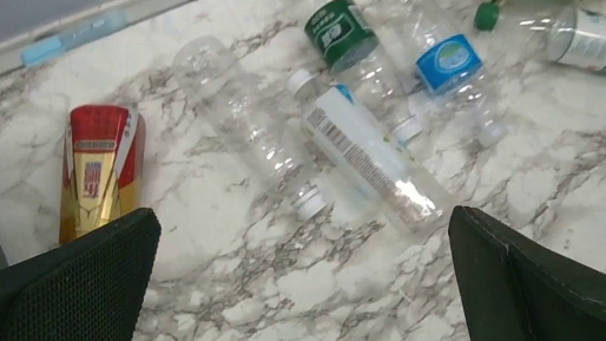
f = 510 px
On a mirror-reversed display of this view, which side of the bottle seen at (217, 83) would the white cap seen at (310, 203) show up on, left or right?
left

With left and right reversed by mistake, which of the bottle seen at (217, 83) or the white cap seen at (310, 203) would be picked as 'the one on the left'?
the white cap

